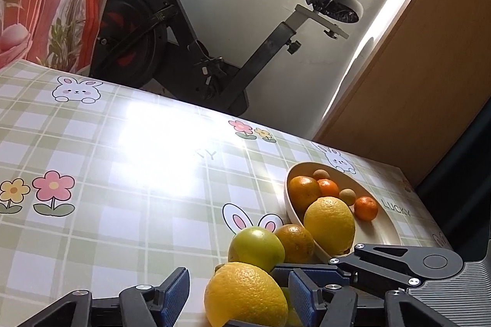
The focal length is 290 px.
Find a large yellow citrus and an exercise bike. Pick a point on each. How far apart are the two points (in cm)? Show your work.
Large yellow citrus: at (242, 292), depth ~ 17.6 cm
Exercise bike: at (134, 51), depth ~ 95.2 cm
Gap in the image plane ~ 76.2 cm
Depth gap = 95.2 - 17.6 = 77.6 cm
Total distance = sqrt(gap in the image plane**2 + depth gap**2) = sqrt(76.2**2 + 77.6**2) = 108.8 cm
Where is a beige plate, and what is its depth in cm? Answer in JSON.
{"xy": [377, 231], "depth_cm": 38.1}
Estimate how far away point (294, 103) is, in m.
1.314
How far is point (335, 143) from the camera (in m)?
0.689
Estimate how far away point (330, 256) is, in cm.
26.7
